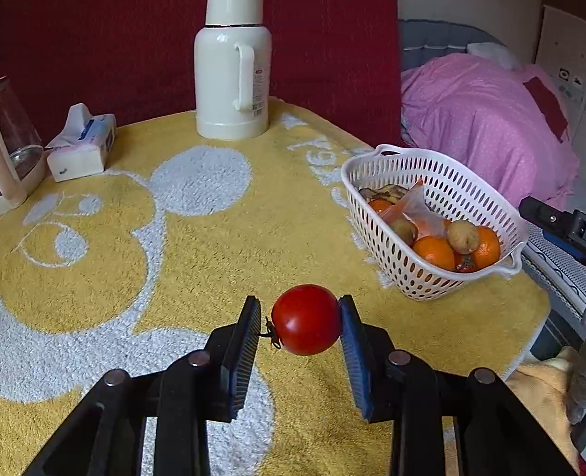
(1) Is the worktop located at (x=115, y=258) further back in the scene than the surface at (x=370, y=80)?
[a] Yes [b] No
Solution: [b] No
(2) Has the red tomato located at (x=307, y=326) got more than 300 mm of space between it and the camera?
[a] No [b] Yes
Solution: [a] No
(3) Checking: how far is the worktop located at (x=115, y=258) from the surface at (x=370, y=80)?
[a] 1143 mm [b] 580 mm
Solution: [a] 1143 mm
